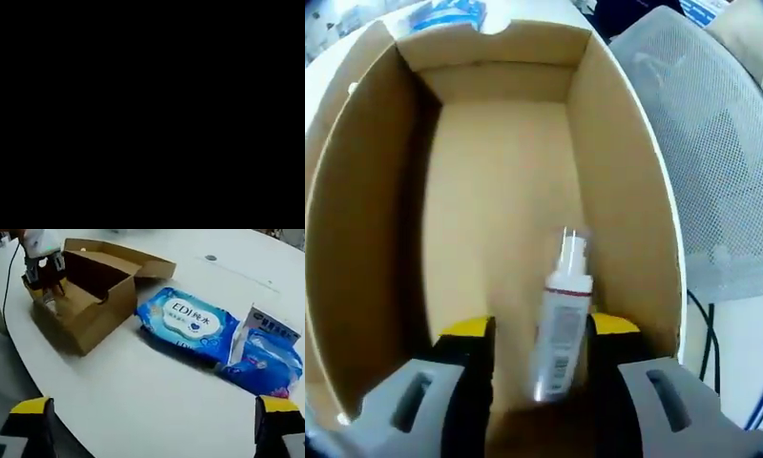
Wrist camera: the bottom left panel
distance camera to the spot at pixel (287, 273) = 18.5 in
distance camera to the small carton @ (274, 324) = 10.7 in
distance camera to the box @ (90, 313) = 10.9 in
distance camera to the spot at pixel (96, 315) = 11.4 in
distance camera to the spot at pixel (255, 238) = 26.0 in
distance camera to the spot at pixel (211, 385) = 10.8 in
